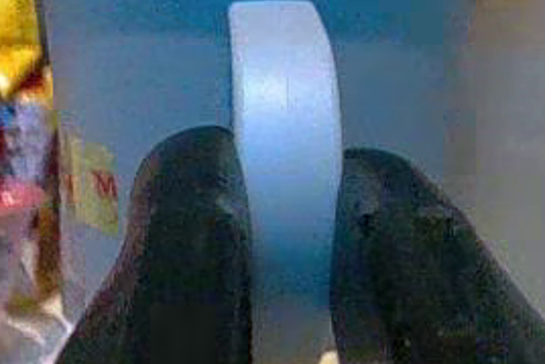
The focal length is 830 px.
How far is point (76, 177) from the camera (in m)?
0.16
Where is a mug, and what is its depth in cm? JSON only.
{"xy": [277, 1], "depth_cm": 12.2}
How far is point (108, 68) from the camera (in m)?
0.14
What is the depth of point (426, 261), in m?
0.07
